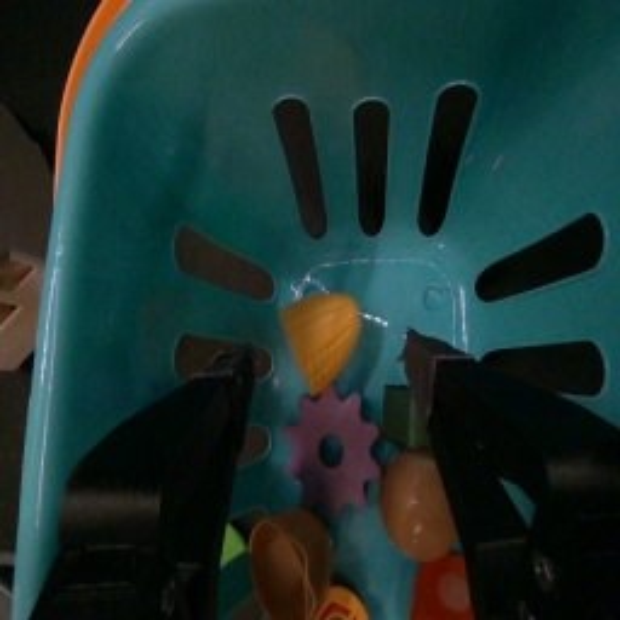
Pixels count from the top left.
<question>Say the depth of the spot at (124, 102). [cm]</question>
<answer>11 cm</answer>
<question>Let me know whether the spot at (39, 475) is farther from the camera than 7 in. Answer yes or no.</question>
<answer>No</answer>
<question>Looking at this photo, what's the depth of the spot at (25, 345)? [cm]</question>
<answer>24 cm</answer>
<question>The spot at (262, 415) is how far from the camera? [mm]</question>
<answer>209 mm</answer>
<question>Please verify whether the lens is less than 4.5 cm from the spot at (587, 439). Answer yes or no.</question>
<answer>No</answer>
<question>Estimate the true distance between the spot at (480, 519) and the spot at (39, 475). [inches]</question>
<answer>5 in</answer>
